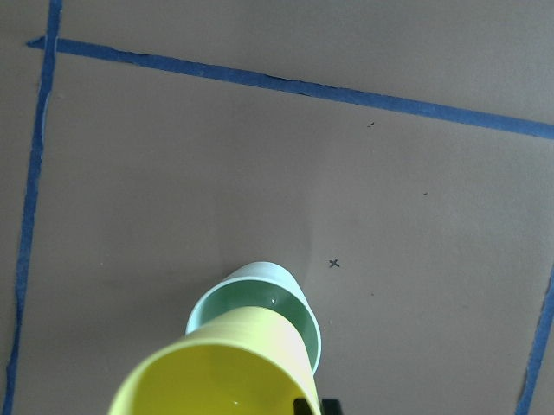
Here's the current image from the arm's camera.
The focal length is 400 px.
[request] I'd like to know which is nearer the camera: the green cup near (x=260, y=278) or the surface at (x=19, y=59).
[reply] the green cup near (x=260, y=278)
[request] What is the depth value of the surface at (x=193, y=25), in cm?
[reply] ~28.9 cm
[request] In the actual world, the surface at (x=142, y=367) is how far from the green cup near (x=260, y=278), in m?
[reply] ~0.078 m
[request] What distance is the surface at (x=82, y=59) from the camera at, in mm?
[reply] ~294 mm
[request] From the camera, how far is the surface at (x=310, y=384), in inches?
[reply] ~6.5 in
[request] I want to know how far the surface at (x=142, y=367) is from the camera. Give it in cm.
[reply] ~16.2 cm
